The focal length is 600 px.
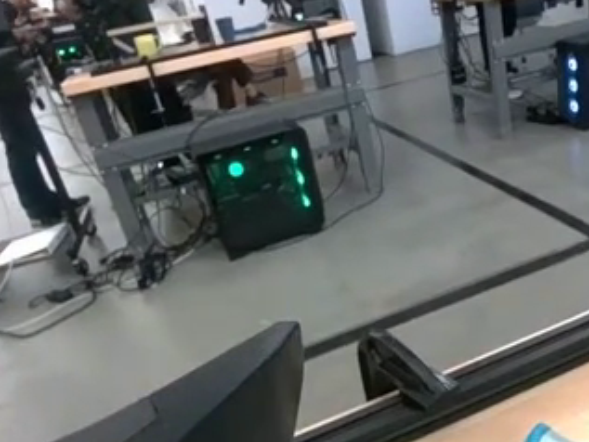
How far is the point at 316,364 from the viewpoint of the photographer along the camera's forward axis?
6.064 ft

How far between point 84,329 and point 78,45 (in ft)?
4.41

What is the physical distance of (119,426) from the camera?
7.2 centimetres

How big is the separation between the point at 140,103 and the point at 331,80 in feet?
2.98

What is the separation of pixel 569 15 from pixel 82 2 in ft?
8.47

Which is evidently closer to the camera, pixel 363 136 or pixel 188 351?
pixel 188 351

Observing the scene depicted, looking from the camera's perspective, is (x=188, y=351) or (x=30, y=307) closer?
(x=188, y=351)

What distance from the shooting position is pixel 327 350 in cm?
189.5

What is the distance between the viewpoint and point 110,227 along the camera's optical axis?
333.1cm

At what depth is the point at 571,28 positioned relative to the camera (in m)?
3.09

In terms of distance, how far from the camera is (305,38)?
2.71 meters

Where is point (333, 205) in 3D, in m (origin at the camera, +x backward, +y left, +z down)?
(-3.023, -0.206, -0.078)

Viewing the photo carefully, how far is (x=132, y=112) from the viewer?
2.90 m

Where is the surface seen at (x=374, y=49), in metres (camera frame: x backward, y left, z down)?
(-5.830, -0.789, -1.662)

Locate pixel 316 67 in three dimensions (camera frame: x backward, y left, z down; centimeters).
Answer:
(-297.4, -12.1, -74.2)

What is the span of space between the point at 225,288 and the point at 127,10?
144.2 cm

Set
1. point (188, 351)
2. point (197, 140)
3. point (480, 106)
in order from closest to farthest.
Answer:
1. point (188, 351)
2. point (197, 140)
3. point (480, 106)

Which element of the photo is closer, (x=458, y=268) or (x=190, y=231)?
(x=458, y=268)

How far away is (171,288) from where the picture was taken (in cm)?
261.0

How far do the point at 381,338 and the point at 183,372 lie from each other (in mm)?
1730

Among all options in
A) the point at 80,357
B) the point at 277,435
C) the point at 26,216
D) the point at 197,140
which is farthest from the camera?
the point at 26,216

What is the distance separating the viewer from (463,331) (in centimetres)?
178.5

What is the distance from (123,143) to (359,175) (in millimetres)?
1251
